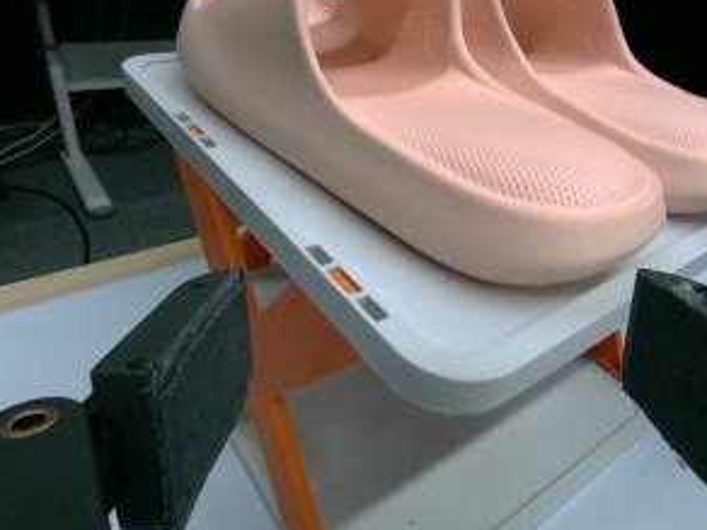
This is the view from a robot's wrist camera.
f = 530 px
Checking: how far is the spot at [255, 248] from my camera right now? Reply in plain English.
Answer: The spot at [255, 248] lies at roughly 40.0cm from the camera.
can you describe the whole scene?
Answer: two pale pink slippers rest on the white top of a stand with orange legs, which stands on a pale surface. black gripper fingers come in from the left and right edges. behind it there's a dark room with a grey floor, some cables and the leg of another piece of furniture.
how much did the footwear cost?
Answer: i can't tell the price from the photo.
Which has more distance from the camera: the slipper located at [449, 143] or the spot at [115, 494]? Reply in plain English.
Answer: Given the spot at [115, 494] and the slipper located at [449, 143], the farther one from the lens is the slipper located at [449, 143].
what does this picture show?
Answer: a pair of pale pink slippers sits on a white and orange stand, with dark gripper fingers in front of it.
